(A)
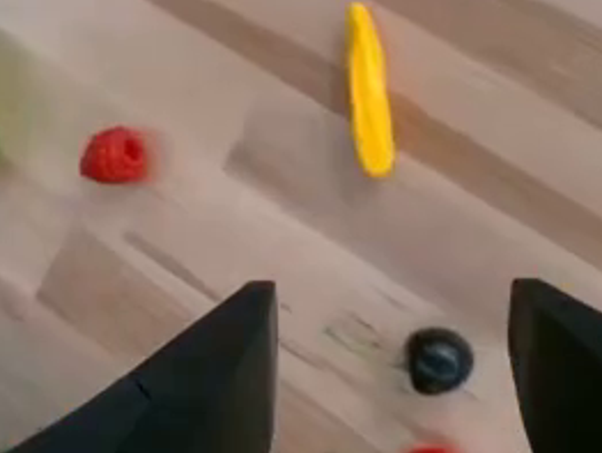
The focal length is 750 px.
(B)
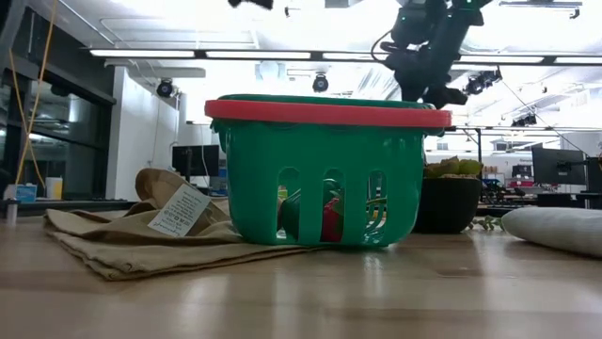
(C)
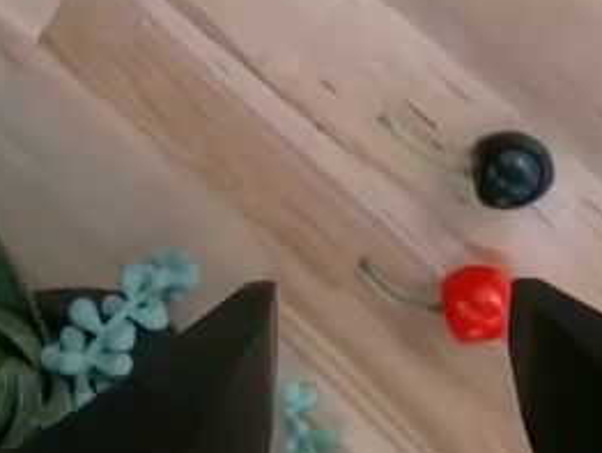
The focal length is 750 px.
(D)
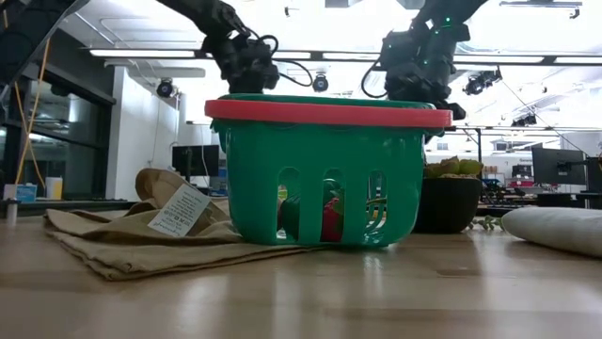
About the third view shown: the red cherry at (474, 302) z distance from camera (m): 0.236
